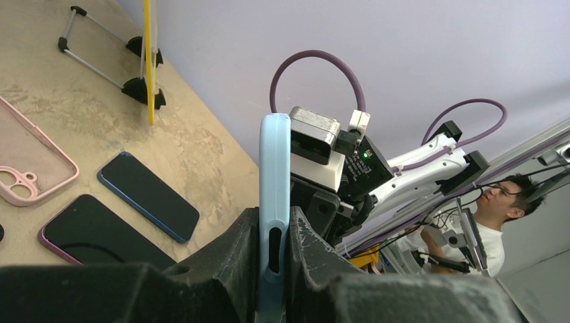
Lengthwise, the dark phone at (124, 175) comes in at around 145mm.
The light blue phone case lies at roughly 109mm from the camera.
